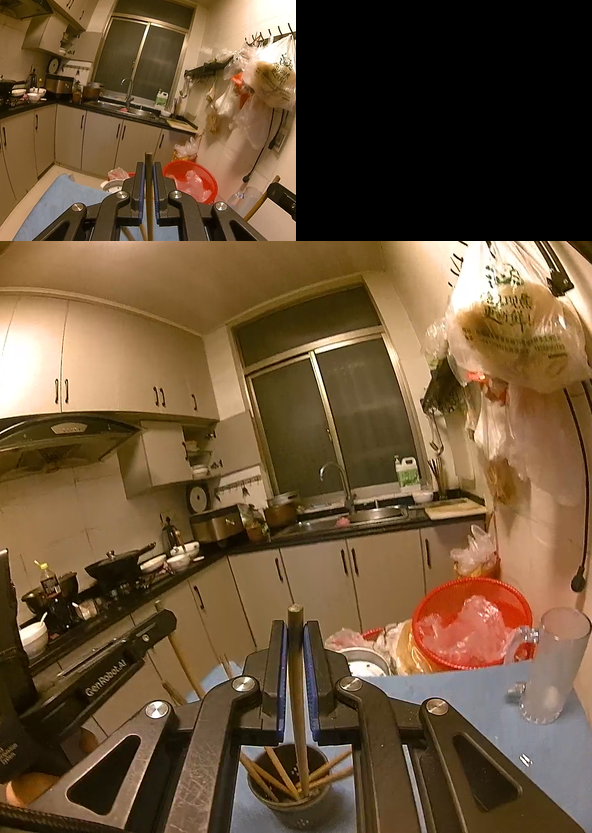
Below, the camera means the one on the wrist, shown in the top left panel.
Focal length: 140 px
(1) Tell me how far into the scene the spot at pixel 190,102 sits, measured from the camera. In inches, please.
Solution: 63.9
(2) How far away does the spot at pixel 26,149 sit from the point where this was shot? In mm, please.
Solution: 835
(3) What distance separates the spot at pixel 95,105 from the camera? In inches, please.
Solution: 52.4
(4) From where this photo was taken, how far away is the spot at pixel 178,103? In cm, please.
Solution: 179.0
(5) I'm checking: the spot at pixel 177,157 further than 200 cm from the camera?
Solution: no
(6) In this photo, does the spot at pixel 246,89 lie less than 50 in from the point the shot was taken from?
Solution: yes
